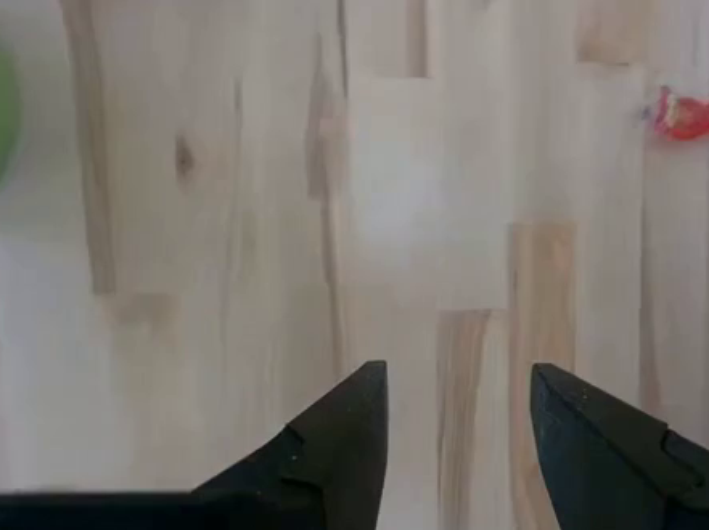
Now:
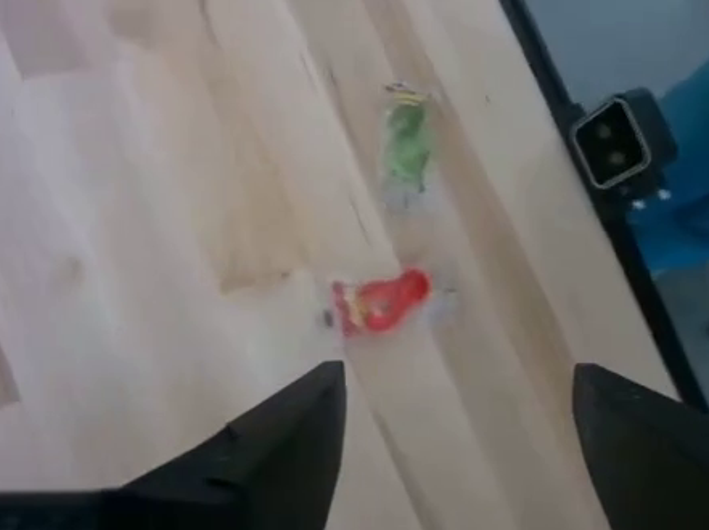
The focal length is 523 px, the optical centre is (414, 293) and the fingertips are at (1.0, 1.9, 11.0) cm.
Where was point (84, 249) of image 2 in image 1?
out of view
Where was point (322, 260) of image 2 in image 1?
[656, 62]
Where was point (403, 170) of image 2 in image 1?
out of view
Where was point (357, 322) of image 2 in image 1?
[669, 123]
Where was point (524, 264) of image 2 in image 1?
out of view
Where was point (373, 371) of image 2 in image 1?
[657, 171]
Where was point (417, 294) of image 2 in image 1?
out of view
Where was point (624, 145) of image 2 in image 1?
out of view
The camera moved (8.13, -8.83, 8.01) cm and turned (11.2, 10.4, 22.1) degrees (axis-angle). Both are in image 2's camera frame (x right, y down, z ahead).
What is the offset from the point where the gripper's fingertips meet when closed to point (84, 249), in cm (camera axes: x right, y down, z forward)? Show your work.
Same point in image 1: out of view, so can't triangulate
Depth ~ 22.6 cm
Right of the camera = (x - centre x) * depth / focal length = (84 - 414) * 22.6 / 523 = -14.3 cm
Down from the camera = (y - centre y) * depth / focal length = (249 - 293) * 22.6 / 523 = -1.9 cm
Offset = (right, down, depth) - fingertips = (-14.3, -1.9, 22.6) - (1.0, 1.9, 11.0) = (-15.3, -3.8, 11.6) cm
If I closed now, would that point be between the fingertips? no
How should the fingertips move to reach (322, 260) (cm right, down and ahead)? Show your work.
Same point in image 1: (656, 62)
Lens distortion: small
Corrected for the turn = (656, 62) rotated by (-11.2, -10.4, -22.1) degrees = (466, 135)
Shift in x = 466 - 322 = 144 px
Pixels from centre = 466 - 414 = 52 px
Depth = (focal length * move right - pixels from centre * move ahead) / shift = (523 * 8.13 - 52 * 8.01) / 144 = (4251.99 - 416.52) / 144 = 3835.47 / 144 = 26.6 cm
Right of the camera = (x - centre x) * depth / focal length = (322 - 414) * 26.6 / 523 = -4.7 cm
Down from the camera = (y - centre y) * depth / focal length = (260 - 293) * 26.6 / 523 = -1.7 cm
Offset = (right, down, depth) - fingertips = (-4.7, -1.7, 26.6) - (1.0, 1.9, 11.0) = (-5.7, -3.6, 15.6) cm
If I closed now, would that point be between the fingertips? no
